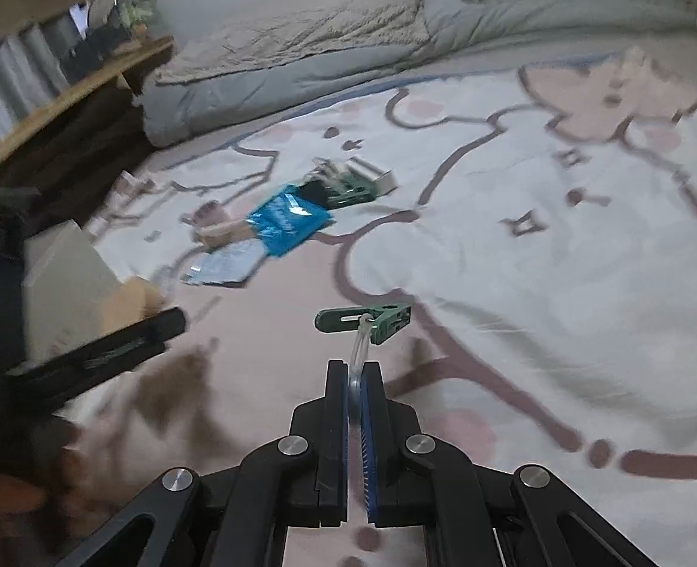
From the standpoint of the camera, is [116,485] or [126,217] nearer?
[116,485]

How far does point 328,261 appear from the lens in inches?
11.35

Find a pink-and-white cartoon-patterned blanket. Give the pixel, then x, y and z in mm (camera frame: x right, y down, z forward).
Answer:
[558, 285], at (121, 2, 188)

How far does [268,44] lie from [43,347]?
78.8 centimetres

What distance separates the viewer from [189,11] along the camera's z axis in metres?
0.98

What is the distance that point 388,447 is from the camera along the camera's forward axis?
0.08 m

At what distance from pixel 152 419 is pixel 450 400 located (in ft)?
0.69

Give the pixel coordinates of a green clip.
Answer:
(367, 323)

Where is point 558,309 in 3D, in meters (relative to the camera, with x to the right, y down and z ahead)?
(0.114, 0.014, 0.177)

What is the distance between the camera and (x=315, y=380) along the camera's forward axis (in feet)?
0.69

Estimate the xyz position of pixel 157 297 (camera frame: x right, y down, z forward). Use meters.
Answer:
(-0.131, 0.010, 0.230)

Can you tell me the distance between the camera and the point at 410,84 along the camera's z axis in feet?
1.47

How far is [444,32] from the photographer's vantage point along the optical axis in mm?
625

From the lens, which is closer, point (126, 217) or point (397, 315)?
point (397, 315)

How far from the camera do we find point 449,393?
0.17 meters

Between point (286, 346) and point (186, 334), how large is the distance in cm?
10.9

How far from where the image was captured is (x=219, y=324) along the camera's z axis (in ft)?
0.93

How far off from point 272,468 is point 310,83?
812 mm

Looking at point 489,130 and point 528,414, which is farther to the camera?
point 489,130
